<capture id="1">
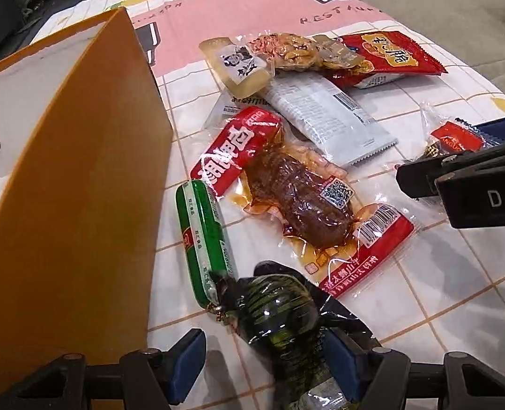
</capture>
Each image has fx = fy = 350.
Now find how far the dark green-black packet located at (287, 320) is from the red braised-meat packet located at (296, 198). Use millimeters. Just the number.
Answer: 81
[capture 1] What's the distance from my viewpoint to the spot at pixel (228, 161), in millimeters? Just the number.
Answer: 228
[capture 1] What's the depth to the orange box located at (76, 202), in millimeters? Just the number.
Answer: 131
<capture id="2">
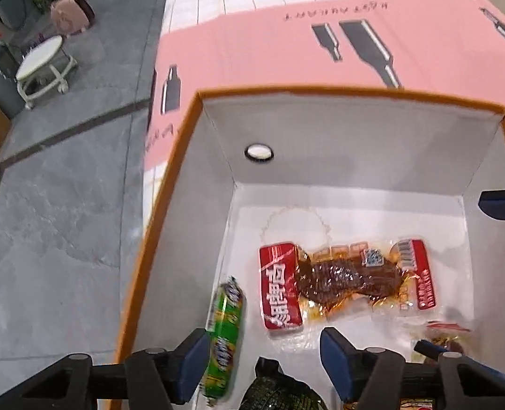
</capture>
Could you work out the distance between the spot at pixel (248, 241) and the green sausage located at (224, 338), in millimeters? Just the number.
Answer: 88
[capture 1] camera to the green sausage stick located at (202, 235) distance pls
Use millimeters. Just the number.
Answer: 184
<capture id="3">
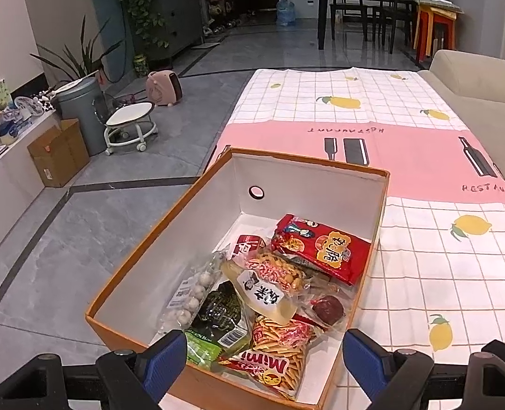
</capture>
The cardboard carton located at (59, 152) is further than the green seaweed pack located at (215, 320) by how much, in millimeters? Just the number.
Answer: 1168
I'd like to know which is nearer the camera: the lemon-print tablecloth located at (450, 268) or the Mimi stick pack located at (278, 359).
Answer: Mimi stick pack
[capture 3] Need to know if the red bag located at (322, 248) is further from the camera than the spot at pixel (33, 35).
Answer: No.
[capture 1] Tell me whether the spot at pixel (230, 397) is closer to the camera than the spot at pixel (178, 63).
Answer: Yes.
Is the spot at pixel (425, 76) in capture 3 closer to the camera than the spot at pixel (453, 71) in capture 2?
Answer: No.
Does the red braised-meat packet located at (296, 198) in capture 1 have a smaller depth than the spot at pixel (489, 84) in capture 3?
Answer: Yes.
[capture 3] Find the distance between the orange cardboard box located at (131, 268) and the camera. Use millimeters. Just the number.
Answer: 323
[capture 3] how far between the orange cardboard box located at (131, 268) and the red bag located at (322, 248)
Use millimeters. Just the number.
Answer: 210
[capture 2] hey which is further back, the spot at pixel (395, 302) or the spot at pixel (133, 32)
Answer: spot at pixel (133, 32)
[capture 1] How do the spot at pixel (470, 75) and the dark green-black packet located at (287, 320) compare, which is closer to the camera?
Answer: dark green-black packet located at (287, 320)
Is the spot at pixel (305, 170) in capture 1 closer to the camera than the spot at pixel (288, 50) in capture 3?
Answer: Yes.
